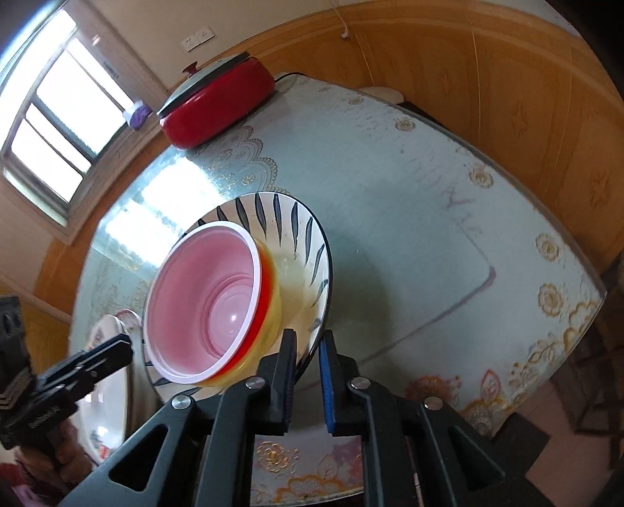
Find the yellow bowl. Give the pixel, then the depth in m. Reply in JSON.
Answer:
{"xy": [269, 320], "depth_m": 0.130}

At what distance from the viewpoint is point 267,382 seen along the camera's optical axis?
0.255ft

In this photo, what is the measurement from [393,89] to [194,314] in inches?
62.39

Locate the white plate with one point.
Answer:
(111, 386)

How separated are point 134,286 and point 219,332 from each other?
10.84 inches

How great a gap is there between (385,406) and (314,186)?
23.3 centimetres

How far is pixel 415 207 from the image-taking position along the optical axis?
0.623 ft

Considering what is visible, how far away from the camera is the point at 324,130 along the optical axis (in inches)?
11.84

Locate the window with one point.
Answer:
[59, 129]

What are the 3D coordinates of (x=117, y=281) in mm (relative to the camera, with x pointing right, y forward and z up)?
(-390, 379, -19)

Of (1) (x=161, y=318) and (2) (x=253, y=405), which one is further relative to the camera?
(1) (x=161, y=318)

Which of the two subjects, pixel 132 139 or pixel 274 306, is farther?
pixel 132 139

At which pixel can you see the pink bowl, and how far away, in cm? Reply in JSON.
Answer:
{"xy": [203, 300], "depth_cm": 18.5}

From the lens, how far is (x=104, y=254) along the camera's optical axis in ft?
1.67

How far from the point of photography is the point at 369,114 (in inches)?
11.12

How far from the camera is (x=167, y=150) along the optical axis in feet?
2.22

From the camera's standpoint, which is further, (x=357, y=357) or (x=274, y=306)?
(x=357, y=357)

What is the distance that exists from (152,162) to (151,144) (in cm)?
63.4

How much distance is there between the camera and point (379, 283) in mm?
175

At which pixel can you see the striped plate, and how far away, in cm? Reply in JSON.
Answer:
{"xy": [304, 250], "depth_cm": 15.9}

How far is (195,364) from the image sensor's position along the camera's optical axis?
15.5 centimetres

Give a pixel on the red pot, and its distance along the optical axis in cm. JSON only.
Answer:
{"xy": [218, 117], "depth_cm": 43.1}

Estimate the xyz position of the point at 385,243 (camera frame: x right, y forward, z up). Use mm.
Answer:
(64, 187, 23)
